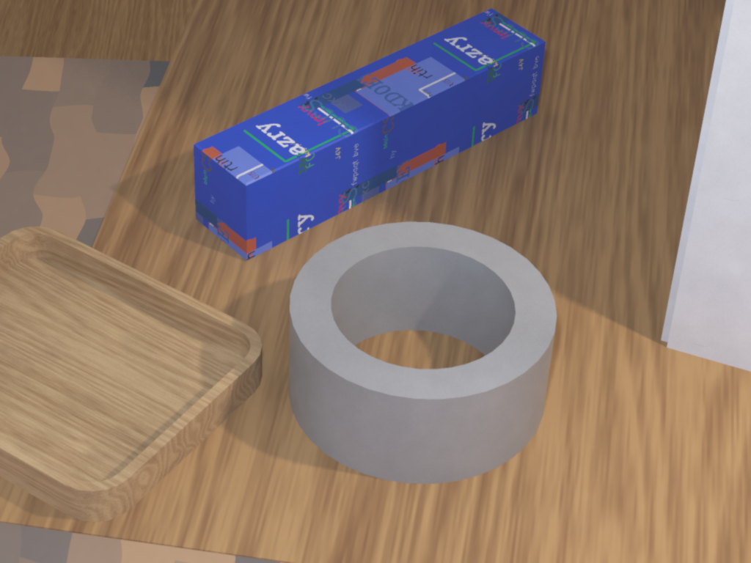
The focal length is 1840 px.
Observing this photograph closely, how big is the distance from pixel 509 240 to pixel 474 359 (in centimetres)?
8.5

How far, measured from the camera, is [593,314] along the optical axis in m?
0.83

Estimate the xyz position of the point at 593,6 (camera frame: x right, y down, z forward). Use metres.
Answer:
(0.122, -0.153, 1.024)

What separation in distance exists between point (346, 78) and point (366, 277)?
0.14 metres

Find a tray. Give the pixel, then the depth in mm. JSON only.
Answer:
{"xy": [107, 374], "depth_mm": 781}

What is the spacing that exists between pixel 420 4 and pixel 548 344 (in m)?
0.34

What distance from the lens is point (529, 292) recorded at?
76.4 centimetres

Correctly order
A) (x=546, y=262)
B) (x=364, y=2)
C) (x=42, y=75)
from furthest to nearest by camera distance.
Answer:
(x=364, y=2)
(x=42, y=75)
(x=546, y=262)

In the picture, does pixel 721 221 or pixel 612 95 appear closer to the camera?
pixel 721 221

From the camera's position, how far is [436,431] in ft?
2.38

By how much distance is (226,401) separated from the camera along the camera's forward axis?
0.76 metres

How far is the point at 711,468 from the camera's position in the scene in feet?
2.49

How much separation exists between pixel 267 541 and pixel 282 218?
0.18 meters

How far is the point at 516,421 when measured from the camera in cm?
74.4

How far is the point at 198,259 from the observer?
0.85 m

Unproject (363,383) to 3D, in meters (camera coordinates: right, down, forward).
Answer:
(-0.005, 0.040, 0.719)

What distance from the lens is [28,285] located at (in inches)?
32.40

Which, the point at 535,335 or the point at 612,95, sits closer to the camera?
the point at 535,335
